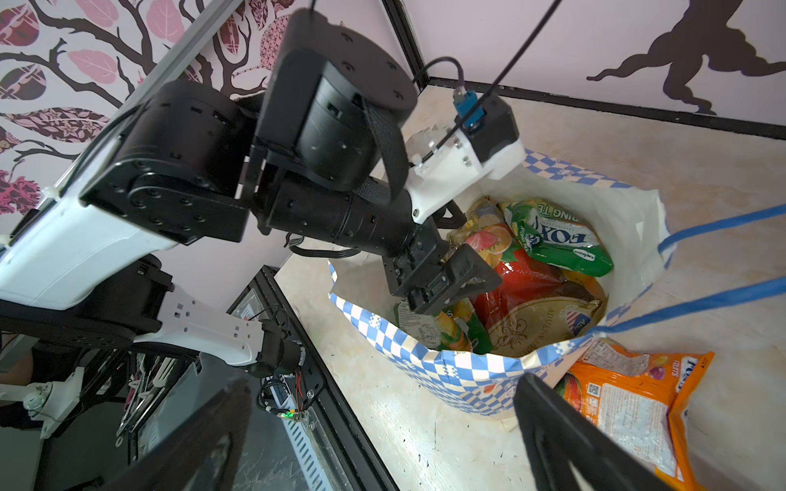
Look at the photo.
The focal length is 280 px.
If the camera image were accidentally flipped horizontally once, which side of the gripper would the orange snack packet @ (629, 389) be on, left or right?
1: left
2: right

1

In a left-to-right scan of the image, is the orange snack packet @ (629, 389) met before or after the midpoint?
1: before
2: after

2

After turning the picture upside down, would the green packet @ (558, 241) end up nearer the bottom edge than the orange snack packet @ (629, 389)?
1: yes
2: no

1

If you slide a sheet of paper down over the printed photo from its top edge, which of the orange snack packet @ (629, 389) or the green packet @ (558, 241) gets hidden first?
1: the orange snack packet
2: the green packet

2

